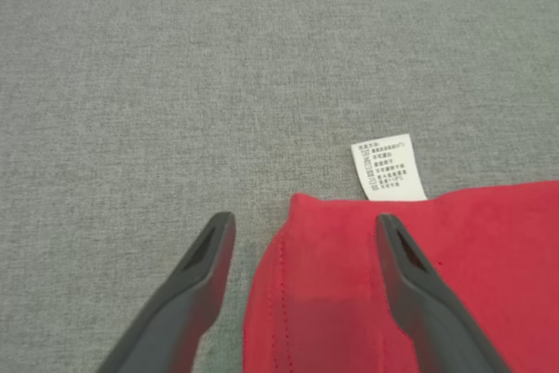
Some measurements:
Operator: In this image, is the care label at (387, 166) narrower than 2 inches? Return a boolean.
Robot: True
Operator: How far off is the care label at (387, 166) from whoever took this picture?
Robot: 14.8 centimeters
